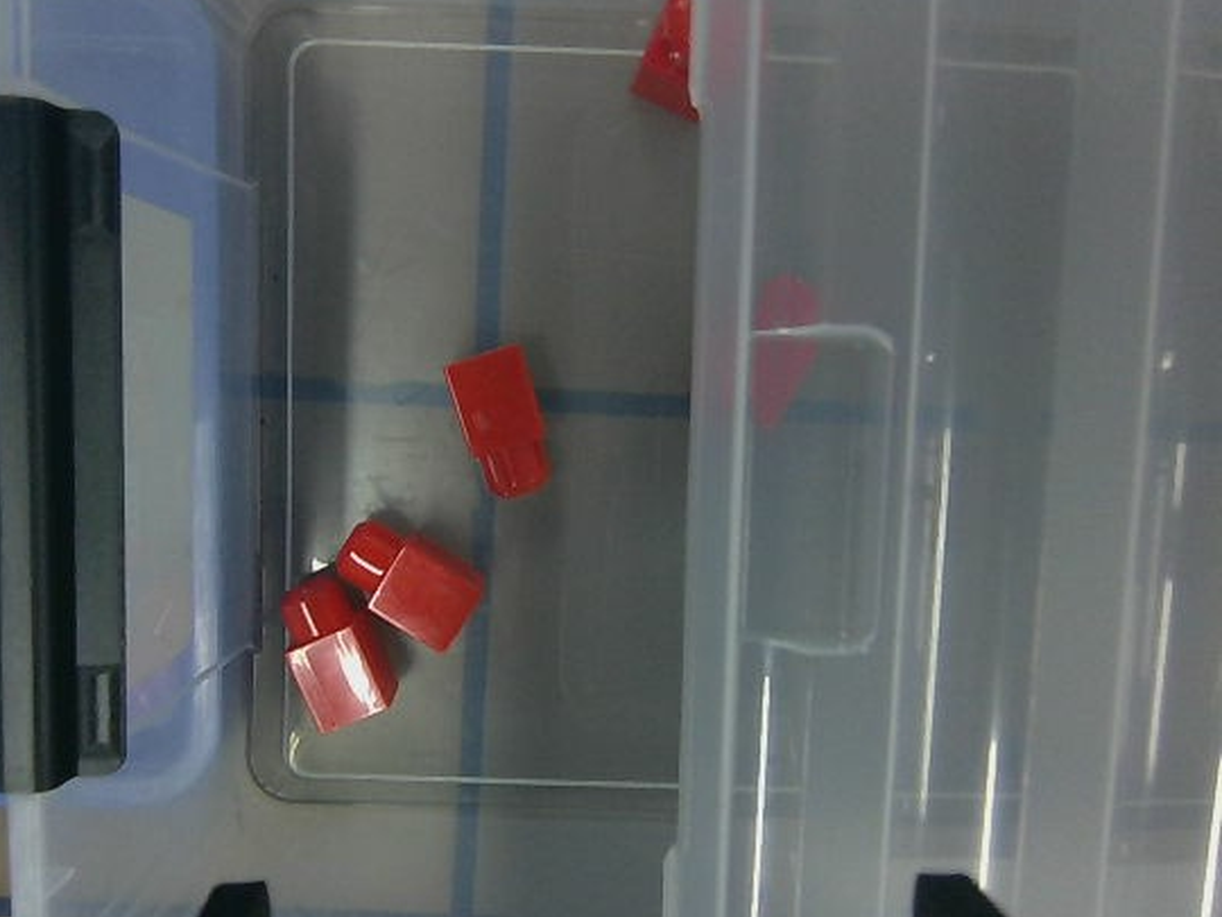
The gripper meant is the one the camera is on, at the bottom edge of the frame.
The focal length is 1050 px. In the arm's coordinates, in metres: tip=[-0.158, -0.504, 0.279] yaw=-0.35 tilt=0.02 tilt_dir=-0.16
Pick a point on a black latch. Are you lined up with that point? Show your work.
Black latch: pixel (48, 161)
Where the gripper would land: (523, 583)
Gap right in the image ≈ -0.121 m
Gap up in the image ≈ 0.139 m
Image right, in the arm's axes = (cos(yaw), sin(yaw)) = (cos(-0.35), sin(-0.35)) = (0.939, -0.343)
Image up, in the arm's axes = (-sin(yaw), cos(yaw)) = (0.343, 0.939)
Move = gap right × image right + gap up × image up = -0.121 × (0.939, -0.343) + 0.139 × (0.343, 0.939) = (-0.066, 0.172) m
Goal = tip + move = (-0.158, -0.504) + (-0.066, 0.172) = (-0.224, -0.332) m
Length of the move = √((-0.066)² + 0.172²) = 0.184 m
Lined up (within 0.02 m)? 0.184 ≥ 0.02, so no
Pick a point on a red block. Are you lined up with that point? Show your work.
Red block: pixel (424, 592)
Where the gripper would land: (523, 583)
Gap right in the image ≈ -0.040 m
Gap up in the image ≈ 0.004 m
Image right, in the arm's axes = (cos(yaw), sin(yaw)) = (cos(-0.35), sin(-0.35)) = (0.939, -0.343)
Image up, in the arm's axes = (-sin(yaw), cos(yaw)) = (0.343, 0.939)
Move = gap right × image right + gap up × image up = -0.040 × (0.939, -0.343) + 0.004 × (0.343, 0.939) = (-0.036, 0.017) m
Goal = tip + move = (-0.158, -0.504) + (-0.036, 0.017) = (-0.194, -0.487) m
Length of the move = √((-0.036)² + 0.017²) = 0.040 m
Lined up (within 0.02 m)? 0.040 ≥ 0.02, so no
